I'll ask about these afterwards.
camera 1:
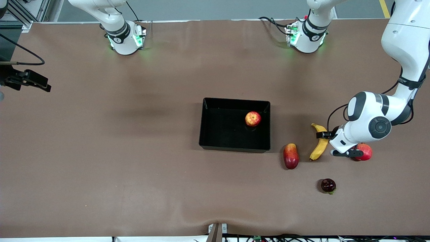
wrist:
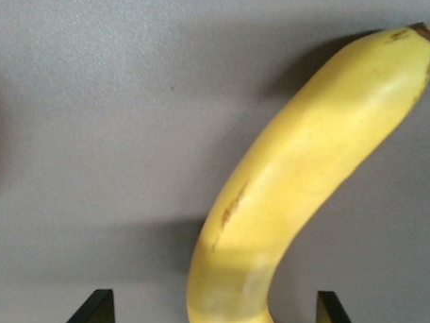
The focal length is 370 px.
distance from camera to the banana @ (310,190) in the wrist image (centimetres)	14
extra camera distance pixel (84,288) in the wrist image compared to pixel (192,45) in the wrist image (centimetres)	4
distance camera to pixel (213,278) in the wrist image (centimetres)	15
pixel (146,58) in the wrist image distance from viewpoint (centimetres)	17
